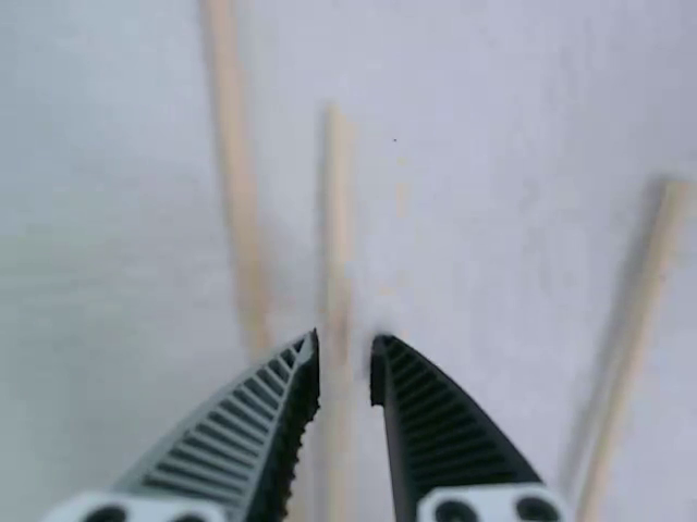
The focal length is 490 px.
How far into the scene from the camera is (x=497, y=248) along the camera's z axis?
0.441ft

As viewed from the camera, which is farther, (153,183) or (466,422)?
(153,183)

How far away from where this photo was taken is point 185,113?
0.126 meters

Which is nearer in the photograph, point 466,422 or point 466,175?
point 466,422

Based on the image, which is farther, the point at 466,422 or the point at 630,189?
the point at 630,189

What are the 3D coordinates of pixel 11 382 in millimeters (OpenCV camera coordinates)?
(-108, 39, 158)

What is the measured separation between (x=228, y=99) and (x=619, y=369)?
0.134 metres

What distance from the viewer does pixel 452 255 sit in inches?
5.35

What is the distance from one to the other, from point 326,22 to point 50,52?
69mm

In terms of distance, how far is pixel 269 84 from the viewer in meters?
0.123

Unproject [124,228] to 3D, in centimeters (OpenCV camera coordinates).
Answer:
(-6.2, -0.9, 13.8)

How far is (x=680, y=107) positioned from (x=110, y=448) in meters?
0.195

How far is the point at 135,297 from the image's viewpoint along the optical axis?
0.477 ft

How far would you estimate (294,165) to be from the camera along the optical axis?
0.129 m

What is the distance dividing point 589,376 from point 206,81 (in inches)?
5.34

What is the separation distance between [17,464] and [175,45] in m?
0.151

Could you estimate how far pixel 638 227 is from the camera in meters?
0.130

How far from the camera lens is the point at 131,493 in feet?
0.261

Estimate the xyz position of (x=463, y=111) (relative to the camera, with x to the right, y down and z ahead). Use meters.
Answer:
(0.029, -0.037, 0.123)

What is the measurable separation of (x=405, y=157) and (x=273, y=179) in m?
0.035

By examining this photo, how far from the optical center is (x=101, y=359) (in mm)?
154
